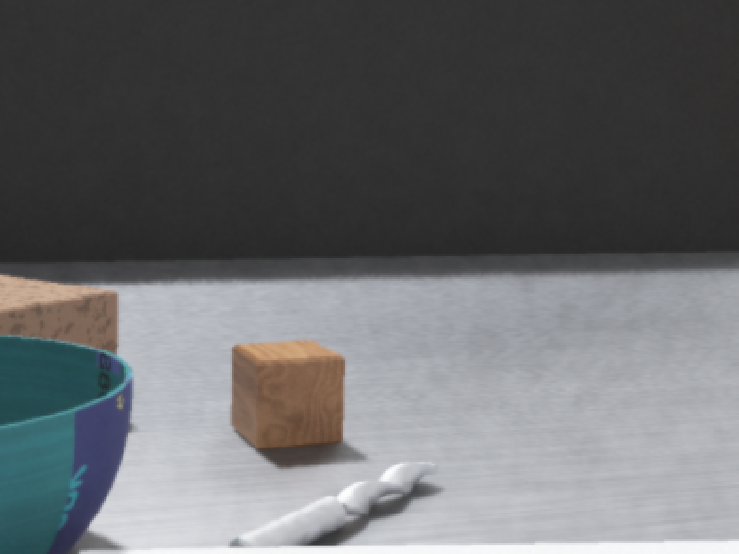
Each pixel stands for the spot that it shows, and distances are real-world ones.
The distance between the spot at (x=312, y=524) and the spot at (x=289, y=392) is 86mm.
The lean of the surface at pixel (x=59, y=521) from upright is 22°.
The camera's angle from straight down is 82°.
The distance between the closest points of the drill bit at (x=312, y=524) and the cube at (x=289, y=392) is 42mm.
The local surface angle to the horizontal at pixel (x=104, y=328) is 90°.
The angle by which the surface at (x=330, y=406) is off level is 90°.
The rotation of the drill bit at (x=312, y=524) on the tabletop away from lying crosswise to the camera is 56°.
